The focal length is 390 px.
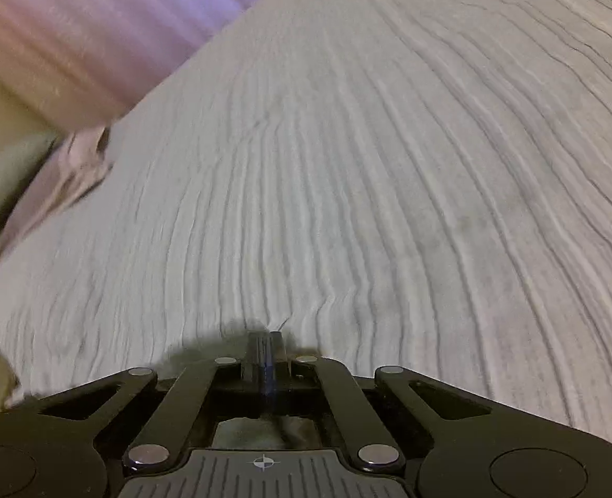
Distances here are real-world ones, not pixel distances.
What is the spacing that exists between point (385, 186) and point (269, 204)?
10.6 cm

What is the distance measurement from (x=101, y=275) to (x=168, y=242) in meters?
0.164

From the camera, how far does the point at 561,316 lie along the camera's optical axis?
12.8 centimetres

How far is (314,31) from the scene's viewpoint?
1.507 ft

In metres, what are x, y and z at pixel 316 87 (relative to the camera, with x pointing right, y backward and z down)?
(0.013, -0.364, -0.156)

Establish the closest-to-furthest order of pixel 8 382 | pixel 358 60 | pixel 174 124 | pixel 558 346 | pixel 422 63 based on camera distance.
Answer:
pixel 558 346
pixel 422 63
pixel 358 60
pixel 8 382
pixel 174 124

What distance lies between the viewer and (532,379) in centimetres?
12.3

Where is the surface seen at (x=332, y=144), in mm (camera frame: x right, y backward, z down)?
(22, -295, -79)

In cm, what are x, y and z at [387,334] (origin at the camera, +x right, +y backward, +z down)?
(3.8, -17.8, 3.9)

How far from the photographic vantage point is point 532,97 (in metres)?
0.191

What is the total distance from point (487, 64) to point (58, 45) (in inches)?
64.06

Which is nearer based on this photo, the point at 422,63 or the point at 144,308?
the point at 422,63

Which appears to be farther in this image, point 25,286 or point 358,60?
point 25,286

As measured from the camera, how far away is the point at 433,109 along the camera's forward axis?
24.1 centimetres

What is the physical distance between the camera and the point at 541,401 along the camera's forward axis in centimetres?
11.6

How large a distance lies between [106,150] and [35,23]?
0.802 metres

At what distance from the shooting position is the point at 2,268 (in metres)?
0.688

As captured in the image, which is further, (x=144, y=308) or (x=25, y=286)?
(x=25, y=286)

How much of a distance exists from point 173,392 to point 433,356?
4.52 inches

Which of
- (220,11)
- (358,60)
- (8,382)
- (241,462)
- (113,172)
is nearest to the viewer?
(241,462)

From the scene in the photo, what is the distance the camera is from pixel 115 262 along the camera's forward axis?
0.465m

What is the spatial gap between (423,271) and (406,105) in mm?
136

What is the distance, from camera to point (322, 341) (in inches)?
7.87
